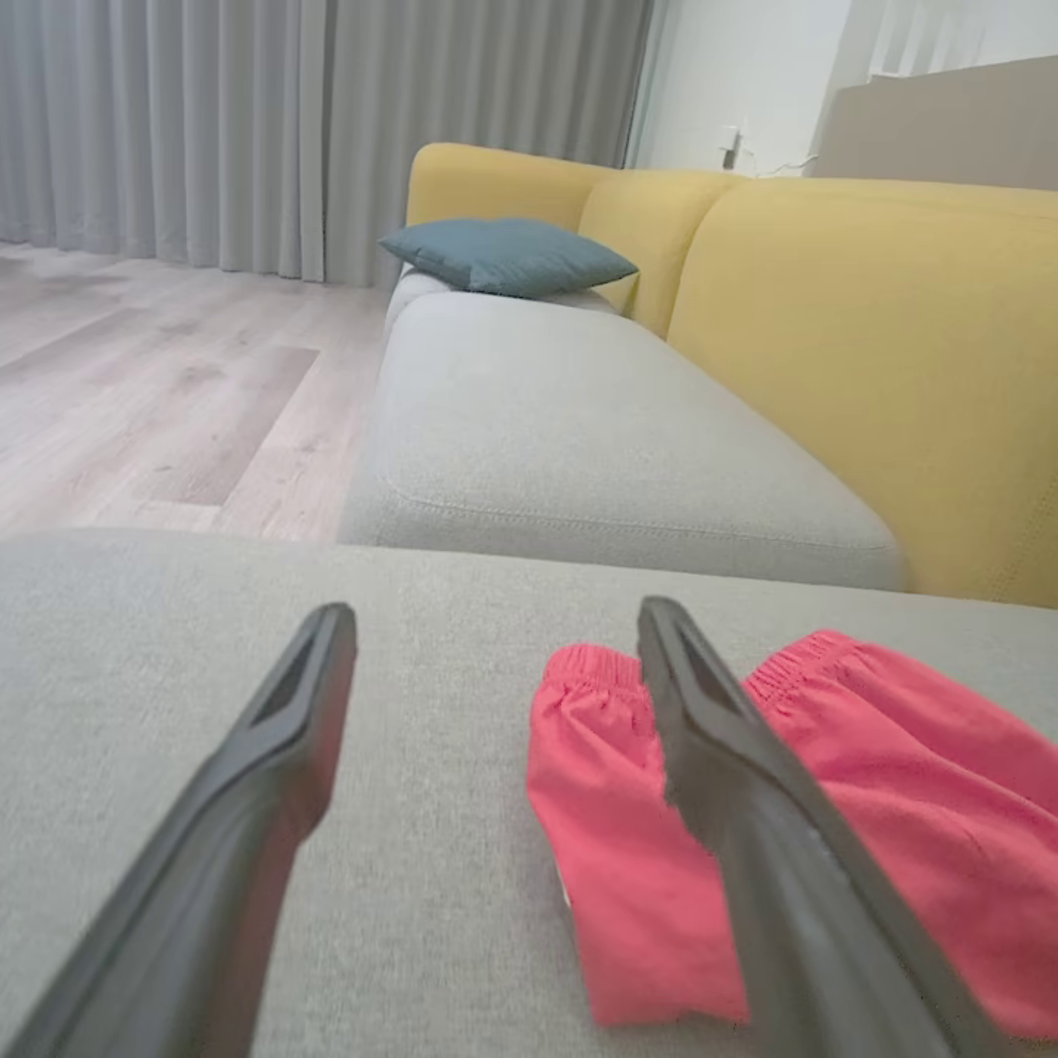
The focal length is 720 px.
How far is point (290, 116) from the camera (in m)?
3.22
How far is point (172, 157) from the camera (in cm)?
326.6
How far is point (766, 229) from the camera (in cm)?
119.5
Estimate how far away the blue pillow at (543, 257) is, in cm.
178.4
